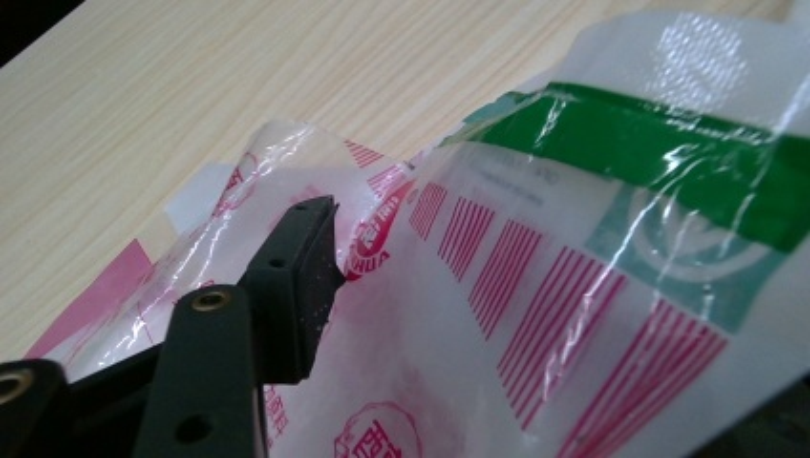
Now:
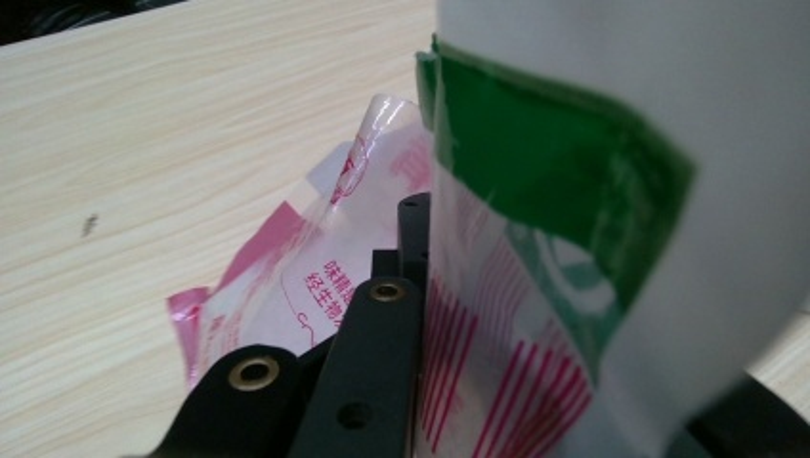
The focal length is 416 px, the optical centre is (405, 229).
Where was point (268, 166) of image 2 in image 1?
[104, 199]
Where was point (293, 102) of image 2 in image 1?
[136, 103]
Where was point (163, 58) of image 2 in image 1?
[21, 103]
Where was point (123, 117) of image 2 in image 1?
out of view
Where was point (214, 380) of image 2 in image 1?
on the gripper
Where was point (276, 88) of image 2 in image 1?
[121, 94]
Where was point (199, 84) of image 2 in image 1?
[50, 121]
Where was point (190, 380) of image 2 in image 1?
out of view
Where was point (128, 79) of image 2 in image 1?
out of view
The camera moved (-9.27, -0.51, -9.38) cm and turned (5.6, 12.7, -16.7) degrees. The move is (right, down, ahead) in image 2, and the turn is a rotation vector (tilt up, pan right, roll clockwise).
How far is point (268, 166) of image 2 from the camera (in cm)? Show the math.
In image 1: (104, 199)
Lens distortion: small
Without the rotation = (104, 199) rotated by (-5.6, -12.7, 16.7) degrees = (-37, 120)
Parallax in x = -37 − 268 = -305 px
Pixels from centre = -37 − 405 = -442 px
Depth = (focal length × move right − pixels from centre × move ahead) / parallax = (416 × (-9.27) − (-442) × (-9.38)) / (-305) = (-3856.32 − 4145.96) / (-305) = -8002.28 / (-305) = 26.2 cm
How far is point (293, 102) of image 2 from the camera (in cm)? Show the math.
In image 1: (136, 103)
Lens distortion: small
Without the rotation = (136, 103) rotated by (-5.6, -12.7, 16.7) degrees = (49, 32)
Parallax in x = 49 − 293 = -244 px
Pixels from centre = 49 − 405 = -356 px
Depth = (focal length × move right − pixels from centre × move ahead) / parallax = (416 × (-9.27) − (-356) × (-9.38)) / (-244) = (-3856.32 − 3339.28) / (-244) = -7195.6 / (-244) = 29.5 cm
